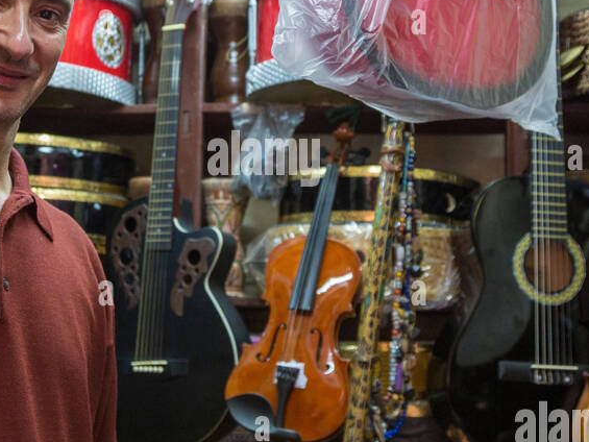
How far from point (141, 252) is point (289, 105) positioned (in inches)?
24.7

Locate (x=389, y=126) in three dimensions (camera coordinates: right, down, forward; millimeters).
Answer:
(237, -236, 2472)

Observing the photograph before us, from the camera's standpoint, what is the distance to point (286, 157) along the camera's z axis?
9.82 ft

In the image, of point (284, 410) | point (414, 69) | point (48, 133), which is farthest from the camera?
point (48, 133)

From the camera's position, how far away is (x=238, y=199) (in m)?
3.07

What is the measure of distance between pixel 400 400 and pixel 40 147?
1.29m

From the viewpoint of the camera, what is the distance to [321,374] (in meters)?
2.55

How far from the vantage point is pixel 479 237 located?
2662 millimetres

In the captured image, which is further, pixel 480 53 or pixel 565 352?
pixel 565 352

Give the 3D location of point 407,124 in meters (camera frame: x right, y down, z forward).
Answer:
(0.29, -0.25, 2.55)

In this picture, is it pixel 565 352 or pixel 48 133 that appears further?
pixel 48 133

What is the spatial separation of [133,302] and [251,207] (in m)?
0.76

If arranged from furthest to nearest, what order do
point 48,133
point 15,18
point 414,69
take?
point 48,133, point 414,69, point 15,18

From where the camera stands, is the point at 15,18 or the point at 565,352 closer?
the point at 15,18

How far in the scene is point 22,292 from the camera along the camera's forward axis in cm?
123

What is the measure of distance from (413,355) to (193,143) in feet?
3.13

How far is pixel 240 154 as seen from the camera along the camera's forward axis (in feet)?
10.0

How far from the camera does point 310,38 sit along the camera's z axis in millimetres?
1430

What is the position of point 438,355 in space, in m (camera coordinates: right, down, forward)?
(0.40, 0.38, 2.80)

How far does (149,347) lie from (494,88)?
1.50 m

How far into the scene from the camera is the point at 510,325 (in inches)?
102

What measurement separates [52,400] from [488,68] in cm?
79

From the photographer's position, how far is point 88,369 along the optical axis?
53.3 inches
